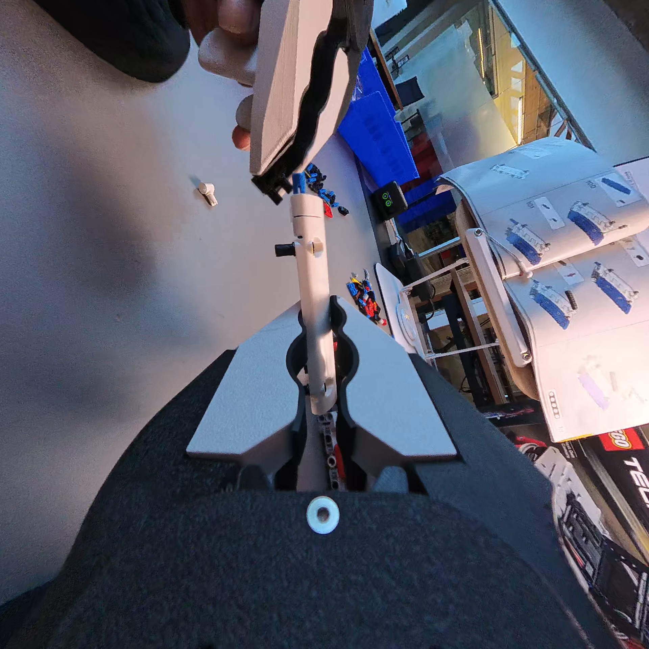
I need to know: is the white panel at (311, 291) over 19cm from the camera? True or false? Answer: false
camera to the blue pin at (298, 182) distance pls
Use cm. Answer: 10.5cm
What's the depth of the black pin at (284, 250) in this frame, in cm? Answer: 11.1cm
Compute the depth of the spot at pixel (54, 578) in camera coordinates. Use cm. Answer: 8.8cm
